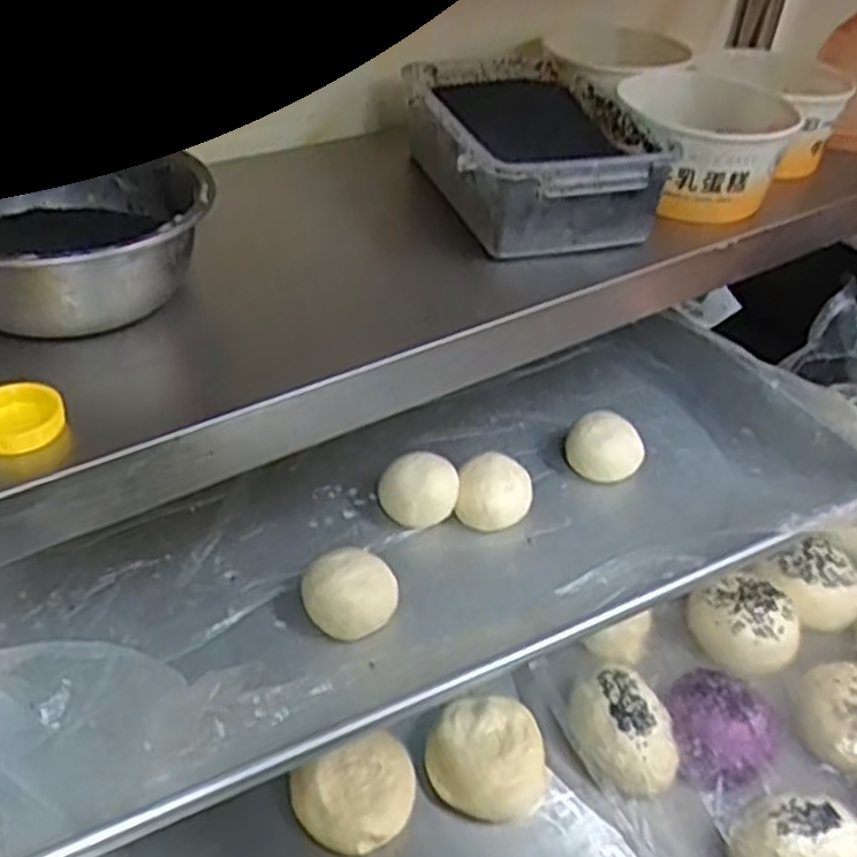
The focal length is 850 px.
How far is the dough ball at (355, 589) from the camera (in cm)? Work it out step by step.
Edge pixels: (300, 594), (399, 594)
True size ≈ 5.9 cm
Size in pixels = 399 − 300 = 99 px
Distance = focal length × true size ÷ size in pixels = 850 × 5.9 ÷ 99 = 50.7 cm
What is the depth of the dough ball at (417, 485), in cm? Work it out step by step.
Edge pixels: (376, 490), (458, 490)
True size ≈ 5.5 cm
Size in pixels = 458 − 376 = 82 px
Distance = focal length × true size ÷ size in pixels = 850 × 5.5 ÷ 82 = 57.0 cm
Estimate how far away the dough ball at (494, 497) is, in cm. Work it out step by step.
Edge pixels: (493, 451), (493, 532)
True size ≈ 5.6 cm
Size in pixels = 532 − 451 = 81 px
Distance = focal length × true size ÷ size in pixels = 850 × 5.6 ÷ 81 = 58.8 cm
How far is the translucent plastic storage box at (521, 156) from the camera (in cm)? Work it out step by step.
Edge pixels: (410, 152), (674, 152)
True size ≈ 19.3 cm
Size in pixels = 674 − 410 = 264 px
Distance = focal length × true size ÷ size in pixels = 850 × 19.3 ÷ 264 = 62.1 cm
